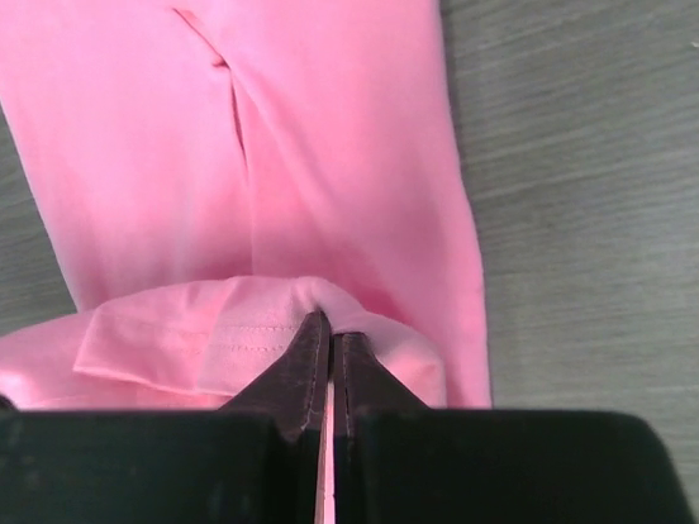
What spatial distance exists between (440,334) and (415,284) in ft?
0.074

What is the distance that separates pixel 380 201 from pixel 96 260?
156mm

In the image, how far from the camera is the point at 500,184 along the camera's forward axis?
187mm

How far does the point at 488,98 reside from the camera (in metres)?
0.182

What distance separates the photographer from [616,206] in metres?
0.176

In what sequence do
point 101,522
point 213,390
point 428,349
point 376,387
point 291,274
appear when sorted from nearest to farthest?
point 101,522 → point 376,387 → point 213,390 → point 428,349 → point 291,274

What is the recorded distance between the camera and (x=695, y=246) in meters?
0.170

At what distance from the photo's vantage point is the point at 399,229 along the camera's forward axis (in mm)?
190

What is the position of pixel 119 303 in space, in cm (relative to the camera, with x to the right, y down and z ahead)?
(-8.7, 1.6, 18.6)

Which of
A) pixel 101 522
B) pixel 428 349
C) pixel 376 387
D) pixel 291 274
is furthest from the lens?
pixel 291 274

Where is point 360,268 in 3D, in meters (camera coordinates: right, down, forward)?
(0.004, 0.003, 0.198)

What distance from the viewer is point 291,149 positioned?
0.197 m

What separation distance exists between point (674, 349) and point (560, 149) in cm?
8.4

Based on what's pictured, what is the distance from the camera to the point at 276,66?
0.624 ft

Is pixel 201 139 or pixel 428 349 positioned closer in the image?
pixel 428 349

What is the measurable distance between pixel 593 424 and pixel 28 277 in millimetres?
317

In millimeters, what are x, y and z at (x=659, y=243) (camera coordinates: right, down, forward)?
(108, -6, 174)

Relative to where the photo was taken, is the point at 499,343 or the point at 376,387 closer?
the point at 376,387

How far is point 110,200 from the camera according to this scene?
0.239m

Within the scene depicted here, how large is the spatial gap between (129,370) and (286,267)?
0.240 ft

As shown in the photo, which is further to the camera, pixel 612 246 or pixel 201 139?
pixel 201 139

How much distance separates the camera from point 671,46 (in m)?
0.161

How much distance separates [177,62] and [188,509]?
21.3 centimetres
